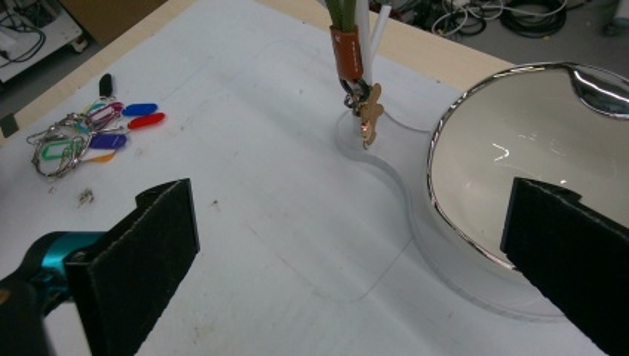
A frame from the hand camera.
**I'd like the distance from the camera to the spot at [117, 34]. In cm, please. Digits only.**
156.3

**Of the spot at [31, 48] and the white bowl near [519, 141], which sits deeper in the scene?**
spot at [31, 48]

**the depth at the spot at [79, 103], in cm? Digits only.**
43.0

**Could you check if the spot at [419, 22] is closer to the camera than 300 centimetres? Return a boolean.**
True

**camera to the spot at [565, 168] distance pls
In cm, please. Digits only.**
22.5

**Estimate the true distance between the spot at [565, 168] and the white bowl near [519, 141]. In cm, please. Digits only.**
3.4

